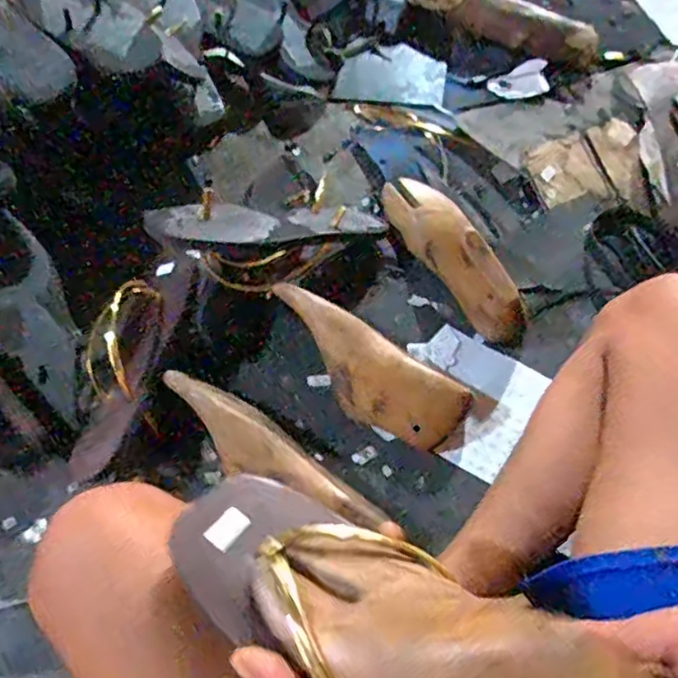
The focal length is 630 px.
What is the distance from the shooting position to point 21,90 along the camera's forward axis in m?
0.598

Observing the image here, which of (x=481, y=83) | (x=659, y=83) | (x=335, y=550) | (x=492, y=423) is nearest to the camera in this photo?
(x=335, y=550)

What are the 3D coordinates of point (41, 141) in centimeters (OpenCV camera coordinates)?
(-29.2, -19.4, 61.5)

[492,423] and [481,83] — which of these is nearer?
[492,423]

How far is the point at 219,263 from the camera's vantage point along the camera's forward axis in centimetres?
62.4

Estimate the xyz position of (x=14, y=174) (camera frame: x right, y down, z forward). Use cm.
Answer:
(-31.5, -16.0, 60.8)

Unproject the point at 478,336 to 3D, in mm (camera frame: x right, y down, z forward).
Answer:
(145, -3, 648)

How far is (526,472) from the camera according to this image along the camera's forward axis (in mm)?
520

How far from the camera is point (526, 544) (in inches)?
19.84

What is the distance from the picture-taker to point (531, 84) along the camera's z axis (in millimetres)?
788

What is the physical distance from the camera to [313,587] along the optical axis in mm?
322

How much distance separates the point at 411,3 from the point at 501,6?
0.117 meters

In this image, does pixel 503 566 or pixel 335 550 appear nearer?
pixel 335 550

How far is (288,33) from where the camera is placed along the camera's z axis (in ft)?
2.551

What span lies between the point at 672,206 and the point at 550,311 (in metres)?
0.184

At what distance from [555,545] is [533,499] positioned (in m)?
0.038

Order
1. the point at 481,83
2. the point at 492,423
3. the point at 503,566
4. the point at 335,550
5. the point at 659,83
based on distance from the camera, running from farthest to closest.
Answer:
the point at 481,83 > the point at 659,83 > the point at 492,423 > the point at 503,566 > the point at 335,550

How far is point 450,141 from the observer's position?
748mm

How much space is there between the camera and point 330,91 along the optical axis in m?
0.804

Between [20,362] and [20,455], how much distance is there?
0.292 feet

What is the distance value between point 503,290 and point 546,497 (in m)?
0.201

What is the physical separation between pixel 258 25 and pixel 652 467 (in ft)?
2.138

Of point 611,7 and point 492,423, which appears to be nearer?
point 492,423
